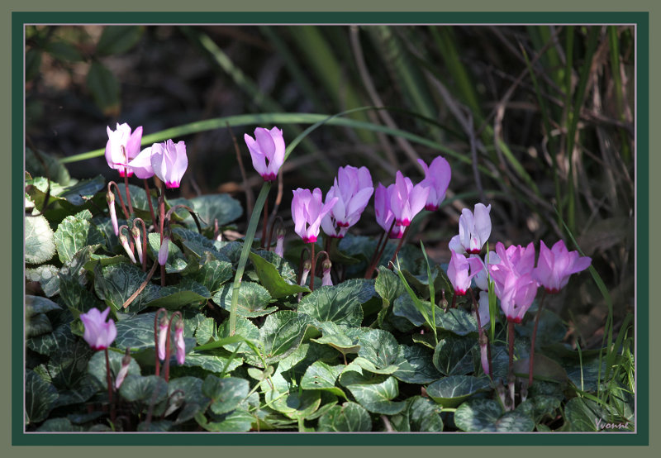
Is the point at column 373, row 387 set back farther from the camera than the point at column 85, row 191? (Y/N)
N

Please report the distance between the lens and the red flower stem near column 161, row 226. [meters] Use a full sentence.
The red flower stem near column 161, row 226 is at a depth of 0.634 m.

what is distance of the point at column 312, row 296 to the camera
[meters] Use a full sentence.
In this image, the depth of the point at column 312, row 296 is roughly 0.658 m.

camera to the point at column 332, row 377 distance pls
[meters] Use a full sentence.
By my estimate, the point at column 332, row 377 is 0.621 m from the camera.

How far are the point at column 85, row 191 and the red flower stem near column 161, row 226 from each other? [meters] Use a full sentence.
The distance of the point at column 85, row 191 from the red flower stem near column 161, row 226 is about 0.123 m.

